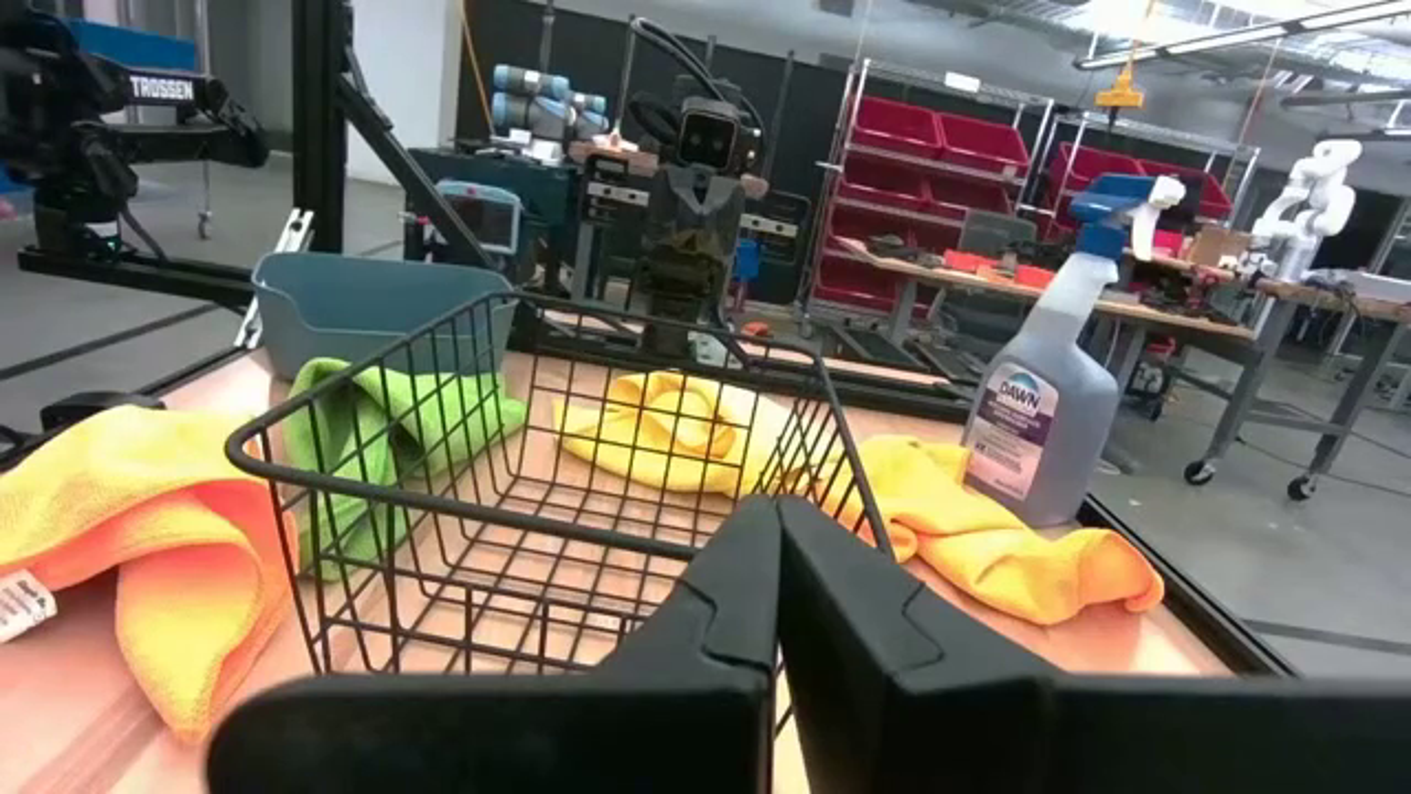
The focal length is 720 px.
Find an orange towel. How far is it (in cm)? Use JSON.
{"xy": [128, 497], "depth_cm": 28.9}
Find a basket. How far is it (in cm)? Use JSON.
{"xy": [536, 563], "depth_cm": 39.6}
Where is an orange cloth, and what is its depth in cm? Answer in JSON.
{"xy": [1030, 574], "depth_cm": 44.1}
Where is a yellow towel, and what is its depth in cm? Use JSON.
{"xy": [688, 433], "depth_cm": 52.2}
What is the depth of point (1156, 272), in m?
3.44
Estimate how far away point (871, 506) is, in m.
0.26
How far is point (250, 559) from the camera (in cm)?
30.7
